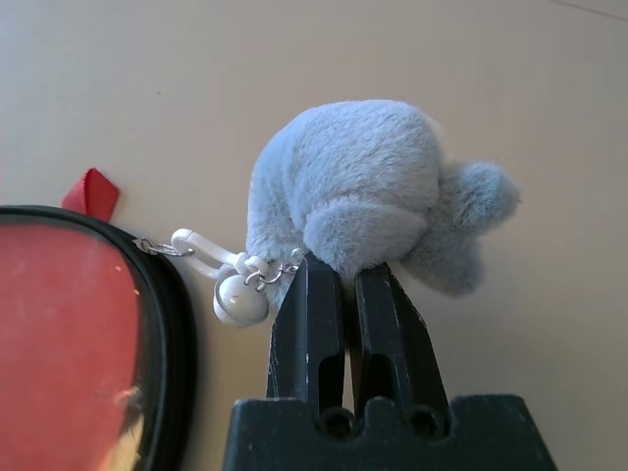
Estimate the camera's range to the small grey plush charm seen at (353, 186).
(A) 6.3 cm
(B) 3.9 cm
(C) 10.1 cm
(C)
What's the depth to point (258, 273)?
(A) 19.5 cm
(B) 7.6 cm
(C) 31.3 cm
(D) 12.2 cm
(D)
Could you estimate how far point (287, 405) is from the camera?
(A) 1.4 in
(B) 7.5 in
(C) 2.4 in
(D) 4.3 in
(C)
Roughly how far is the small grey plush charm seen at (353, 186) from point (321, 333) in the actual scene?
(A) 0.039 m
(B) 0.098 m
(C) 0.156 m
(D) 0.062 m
(A)
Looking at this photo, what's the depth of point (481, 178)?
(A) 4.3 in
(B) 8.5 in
(A)
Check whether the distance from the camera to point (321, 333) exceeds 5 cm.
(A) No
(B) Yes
(B)
